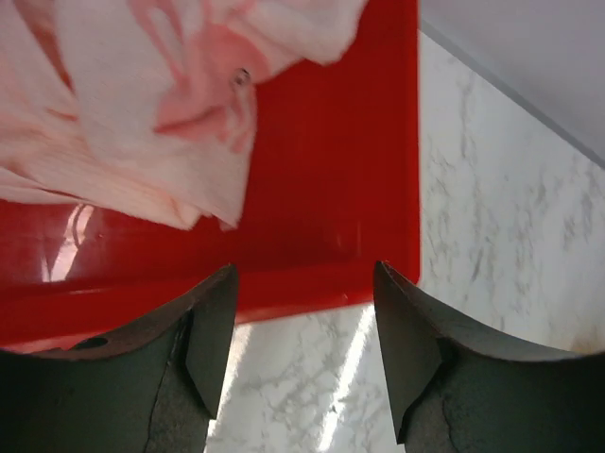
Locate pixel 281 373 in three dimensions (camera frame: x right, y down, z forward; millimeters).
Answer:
(-26, 145, 368)

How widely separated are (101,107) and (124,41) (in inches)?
1.75

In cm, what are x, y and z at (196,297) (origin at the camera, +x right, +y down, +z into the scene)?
(-3.2, 2.0, 10.5)

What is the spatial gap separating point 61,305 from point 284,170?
211mm

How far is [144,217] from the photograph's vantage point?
11.12 inches

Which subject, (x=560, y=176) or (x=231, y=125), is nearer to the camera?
(x=231, y=125)

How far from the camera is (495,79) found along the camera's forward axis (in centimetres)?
44.9

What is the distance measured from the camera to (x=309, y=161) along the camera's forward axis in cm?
35.8

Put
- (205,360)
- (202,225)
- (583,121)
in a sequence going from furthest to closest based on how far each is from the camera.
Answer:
(583,121), (202,225), (205,360)

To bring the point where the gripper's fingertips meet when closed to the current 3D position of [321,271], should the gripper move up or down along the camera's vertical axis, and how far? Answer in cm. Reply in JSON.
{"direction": "down", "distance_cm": 2.3}

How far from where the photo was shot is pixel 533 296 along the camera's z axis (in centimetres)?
50.2

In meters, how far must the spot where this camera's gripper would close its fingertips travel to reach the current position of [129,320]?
0.166

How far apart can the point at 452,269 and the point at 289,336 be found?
0.213m

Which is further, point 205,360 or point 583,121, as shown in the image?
point 583,121

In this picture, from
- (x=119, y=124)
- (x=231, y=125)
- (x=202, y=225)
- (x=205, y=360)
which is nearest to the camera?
(x=205, y=360)

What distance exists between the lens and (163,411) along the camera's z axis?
0.074 metres

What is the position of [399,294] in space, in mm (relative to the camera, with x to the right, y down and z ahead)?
(27, 20, 109)

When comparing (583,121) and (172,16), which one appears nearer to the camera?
(172,16)

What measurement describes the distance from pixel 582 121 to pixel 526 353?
1.811ft

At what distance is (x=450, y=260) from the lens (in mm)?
440

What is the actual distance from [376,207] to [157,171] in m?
0.194

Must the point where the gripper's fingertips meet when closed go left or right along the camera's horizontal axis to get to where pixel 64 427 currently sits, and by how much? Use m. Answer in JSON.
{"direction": "left", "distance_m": 0.031}

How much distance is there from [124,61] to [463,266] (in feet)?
1.328

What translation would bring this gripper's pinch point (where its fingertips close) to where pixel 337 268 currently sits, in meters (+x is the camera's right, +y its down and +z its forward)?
(0.030, 0.021, 0.209)

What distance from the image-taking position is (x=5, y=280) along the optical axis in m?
0.275

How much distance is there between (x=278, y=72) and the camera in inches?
12.56

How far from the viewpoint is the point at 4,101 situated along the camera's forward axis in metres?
0.230
